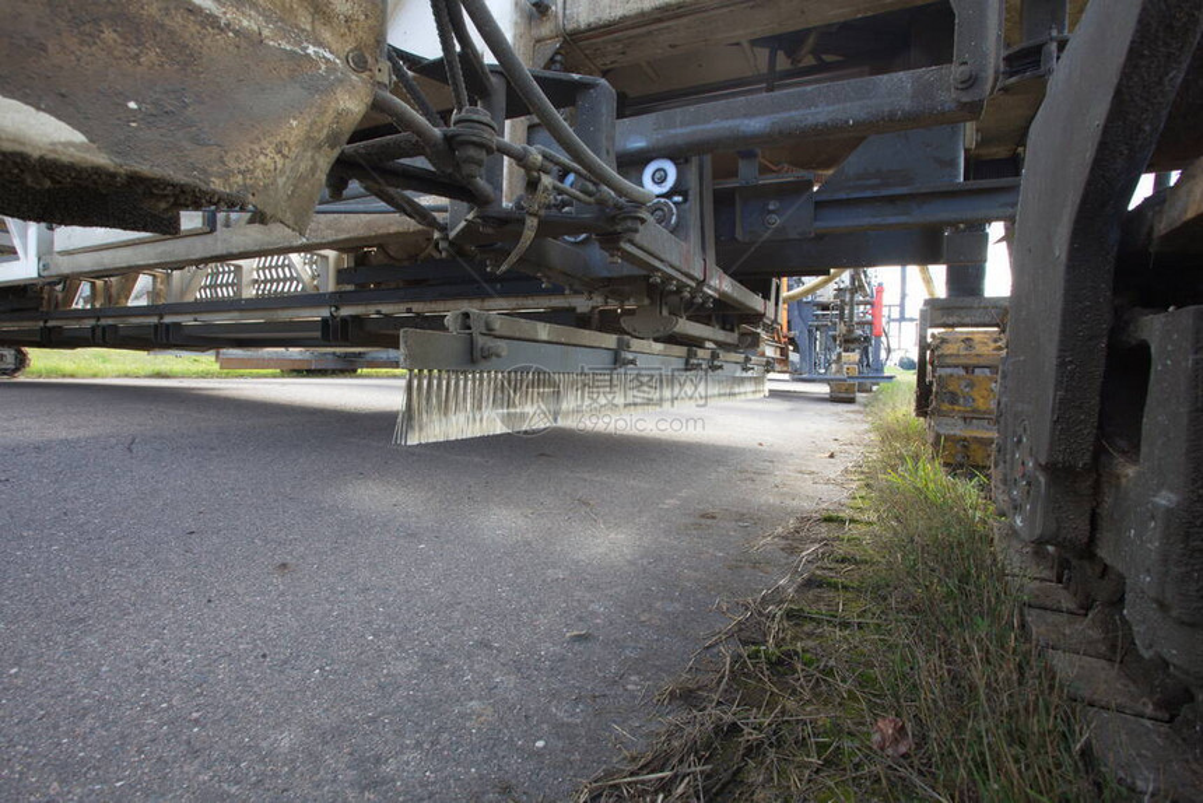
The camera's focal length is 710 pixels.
[request] does the yellow machine part at 964,395 sit closer to the lens than the hydraulic hose at 416,128 does
[reply] Nope
[request] Along the viewing direction, how far away is the sweeper brush? Round it. Tell me briefly.
[reply] About 3.2m.
[request] Which of these is closer to the viewer: the spot at 979,315 or the spot at 171,72? Answer in a sentence.
[reply] I'd say the spot at 171,72.
